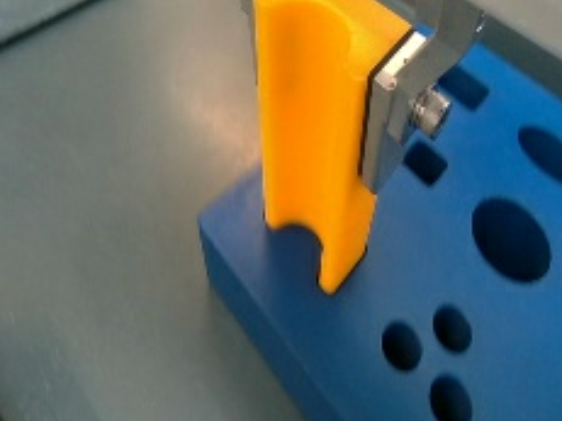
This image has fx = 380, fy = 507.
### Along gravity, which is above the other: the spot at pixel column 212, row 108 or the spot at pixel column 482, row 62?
The spot at pixel column 482, row 62

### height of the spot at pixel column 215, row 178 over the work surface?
0.0 cm

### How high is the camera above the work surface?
21.5 cm

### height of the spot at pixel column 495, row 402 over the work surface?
4.9 cm

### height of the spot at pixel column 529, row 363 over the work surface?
4.9 cm

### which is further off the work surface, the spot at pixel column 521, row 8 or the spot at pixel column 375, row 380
The spot at pixel column 521, row 8

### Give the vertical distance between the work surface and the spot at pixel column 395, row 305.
4.9 cm

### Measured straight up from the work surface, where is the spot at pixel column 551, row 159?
3.5 cm

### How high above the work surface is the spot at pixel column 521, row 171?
4.8 cm

